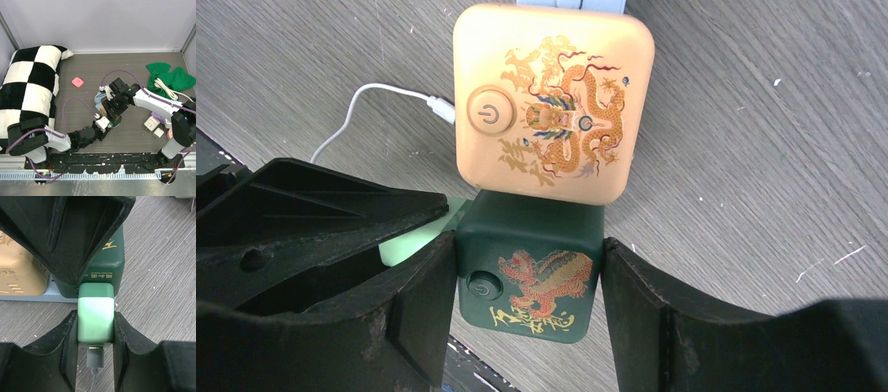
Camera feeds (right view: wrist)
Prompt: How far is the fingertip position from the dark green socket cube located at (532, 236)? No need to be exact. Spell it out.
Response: One inch

